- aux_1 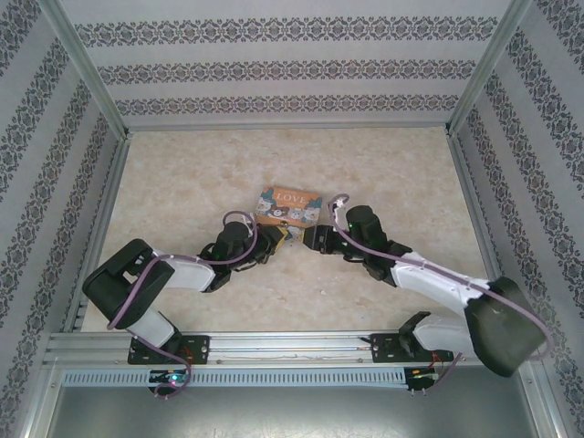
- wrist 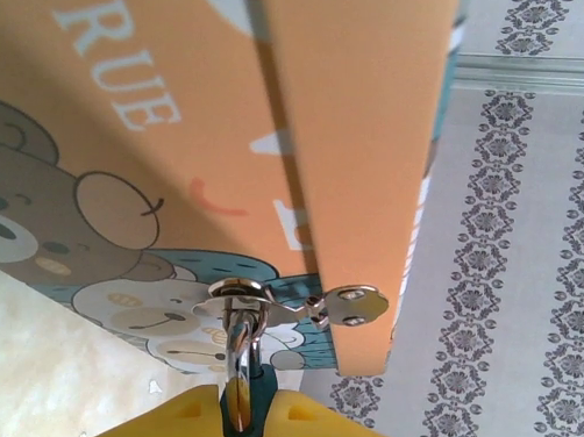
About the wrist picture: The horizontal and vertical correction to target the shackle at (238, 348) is 0.1 centimetres left and 1.9 centimetres up.
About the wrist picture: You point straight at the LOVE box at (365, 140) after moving 1.3 centimetres right and 6.0 centimetres up.
